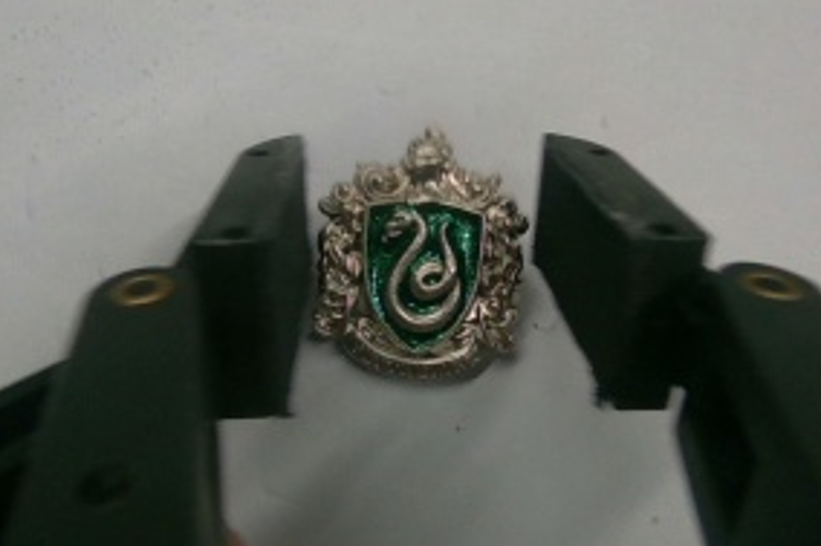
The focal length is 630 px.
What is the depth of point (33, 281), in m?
0.101
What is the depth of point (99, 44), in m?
0.124
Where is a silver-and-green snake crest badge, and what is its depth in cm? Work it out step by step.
Position in the image: (417, 238)
Endpoints: (411, 377), (429, 132)
Size in pixels = sqrt((429 - 411)**2 + (377 - 132)**2) = 246 px
Real size ~ 3.9 cm
Distance from the camera = focal length * real size / size in pixels = 630 * 3.9 / 246 = 10.0 cm
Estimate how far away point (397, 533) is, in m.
0.092
